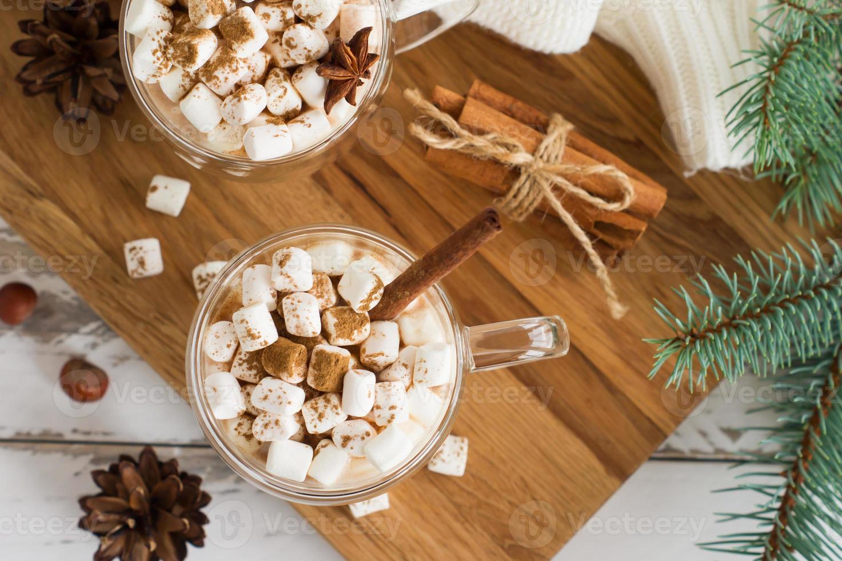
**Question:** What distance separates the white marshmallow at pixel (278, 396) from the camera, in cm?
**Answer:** Roughly 26.8 centimetres.

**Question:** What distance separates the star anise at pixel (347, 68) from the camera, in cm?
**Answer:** Roughly 27.7 centimetres.

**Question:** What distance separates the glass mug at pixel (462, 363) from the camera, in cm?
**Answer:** Roughly 29.6 centimetres.

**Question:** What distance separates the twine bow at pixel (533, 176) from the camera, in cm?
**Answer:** Roughly 32.6 centimetres.

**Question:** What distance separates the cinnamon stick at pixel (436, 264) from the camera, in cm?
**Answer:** Roughly 25.7 centimetres.

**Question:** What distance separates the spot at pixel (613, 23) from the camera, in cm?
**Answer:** Roughly 34.6 centimetres.

